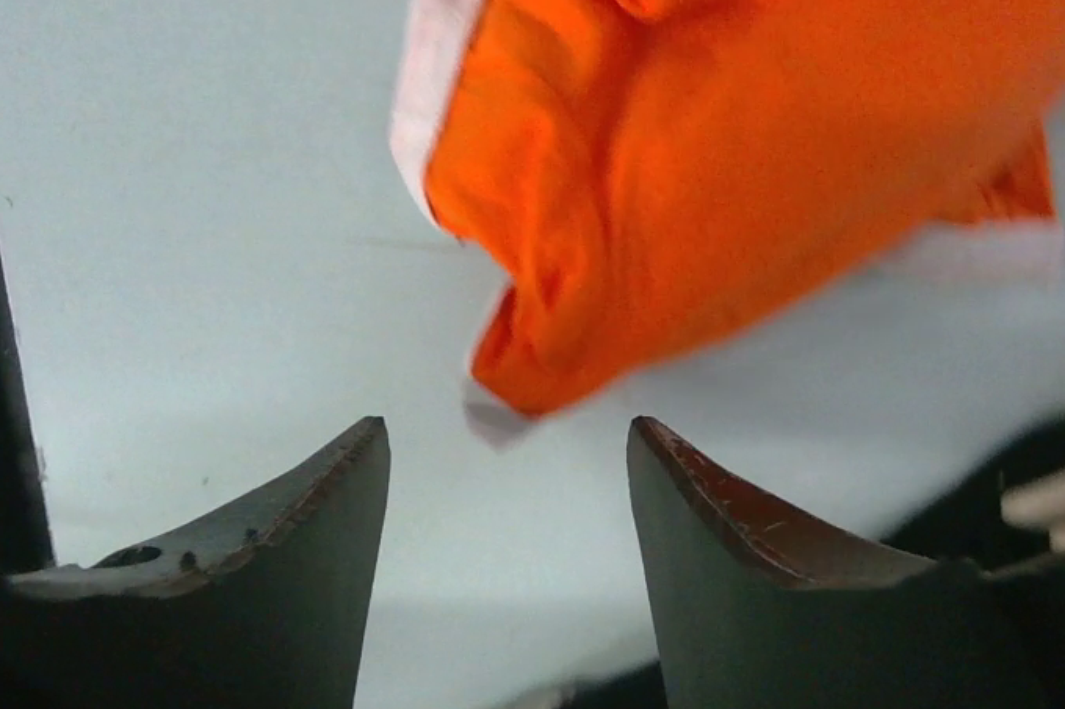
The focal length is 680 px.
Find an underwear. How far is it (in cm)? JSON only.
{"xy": [780, 146], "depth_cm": 14.1}
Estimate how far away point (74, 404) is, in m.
0.196
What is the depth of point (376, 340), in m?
0.194
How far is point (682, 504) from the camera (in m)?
0.100
